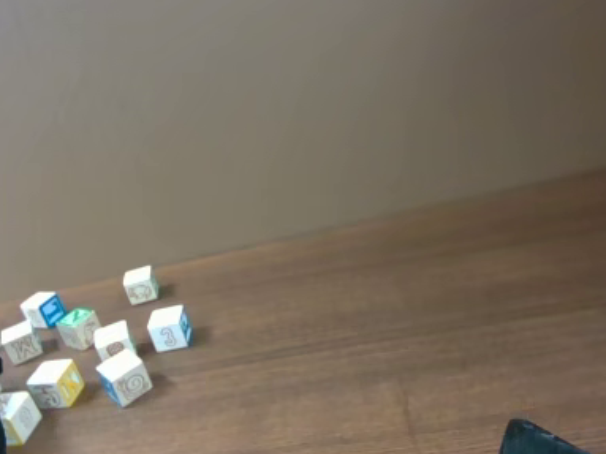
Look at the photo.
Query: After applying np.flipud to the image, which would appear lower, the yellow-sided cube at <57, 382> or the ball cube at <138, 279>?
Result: The ball cube.
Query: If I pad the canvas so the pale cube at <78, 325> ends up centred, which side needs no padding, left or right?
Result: Right.
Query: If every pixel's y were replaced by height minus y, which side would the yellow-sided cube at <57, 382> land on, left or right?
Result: Left.
